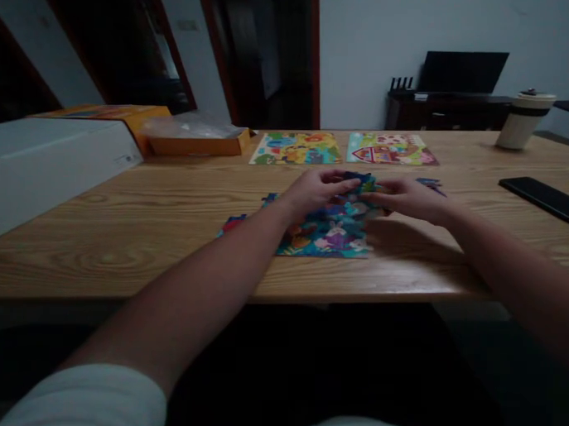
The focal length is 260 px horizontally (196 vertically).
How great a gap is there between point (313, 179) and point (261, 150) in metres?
0.41

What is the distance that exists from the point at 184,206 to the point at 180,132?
269mm

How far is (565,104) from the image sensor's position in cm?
114.8

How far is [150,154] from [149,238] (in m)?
0.42

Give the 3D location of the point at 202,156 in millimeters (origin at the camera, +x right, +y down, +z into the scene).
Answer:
(-210, -199, 717)

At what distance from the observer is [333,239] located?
0.39 metres

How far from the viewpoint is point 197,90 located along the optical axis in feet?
7.93

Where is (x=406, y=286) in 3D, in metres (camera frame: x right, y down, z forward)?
(0.145, 0.115, 0.305)

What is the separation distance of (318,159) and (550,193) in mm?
505

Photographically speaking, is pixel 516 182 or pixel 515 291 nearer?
pixel 515 291

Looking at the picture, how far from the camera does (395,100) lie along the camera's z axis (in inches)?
89.70

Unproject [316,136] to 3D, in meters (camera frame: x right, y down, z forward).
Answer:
(0.108, -0.334, 0.828)

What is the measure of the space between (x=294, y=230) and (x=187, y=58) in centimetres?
274.0

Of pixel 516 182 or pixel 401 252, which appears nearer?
pixel 401 252

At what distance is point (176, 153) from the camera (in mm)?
741

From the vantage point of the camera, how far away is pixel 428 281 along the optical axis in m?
0.31

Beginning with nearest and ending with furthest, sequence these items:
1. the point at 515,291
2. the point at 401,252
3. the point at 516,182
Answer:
the point at 515,291
the point at 401,252
the point at 516,182

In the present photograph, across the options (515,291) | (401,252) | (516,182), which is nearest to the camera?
(515,291)

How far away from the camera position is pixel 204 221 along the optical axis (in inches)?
18.14

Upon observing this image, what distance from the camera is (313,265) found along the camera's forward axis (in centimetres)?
35.1

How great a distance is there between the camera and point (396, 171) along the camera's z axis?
0.56m

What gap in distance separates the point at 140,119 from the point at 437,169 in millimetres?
755
